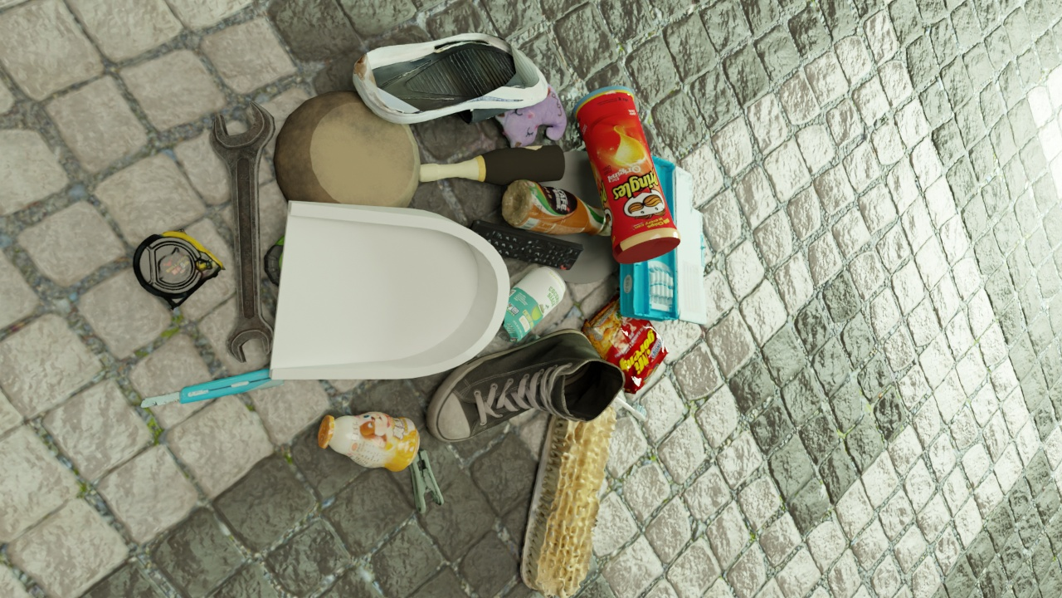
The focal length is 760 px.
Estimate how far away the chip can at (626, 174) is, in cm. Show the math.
Edge pixels: (594, 90), (650, 259)
Actual size parallel to the image plane ≈ 22.8 cm
Size in the image = √((650 - 594)² + (259 - 90)²) = 178 px
Distance = focal length × actual size / size in the image = 760 × 22.8 / 178 = 97.3 cm
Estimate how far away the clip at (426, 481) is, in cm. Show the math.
Edge pixels: (420, 449), (439, 504)
Actual size parallel to the image plane ≈ 7.1 cm
Size in the image = √((439 - 420)² + (504 - 449)²) = 58 px
Distance = focal length × actual size / size in the image = 760 × 7.1 / 58 = 93.0 cm
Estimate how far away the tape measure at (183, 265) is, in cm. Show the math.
Edge pixels: (145, 238), (197, 289)
Actual size parallel to the image plane ≈ 7.3 cm
Size in the image = √((197 - 145)² + (289 - 238)²) = 73 px
Distance = focal length × actual size / size in the image = 760 × 7.3 / 73 = 76.0 cm
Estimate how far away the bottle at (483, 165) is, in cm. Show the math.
Edge pixels: (418, 174), (565, 163)
Actual size parallel to the image plane ≈ 18.2 cm
Size in the image = √((565 - 418)² + (174 - 163)²) = 147 px
Distance = focal length × actual size / size in the image = 760 × 18.2 / 147 = 94.1 cm
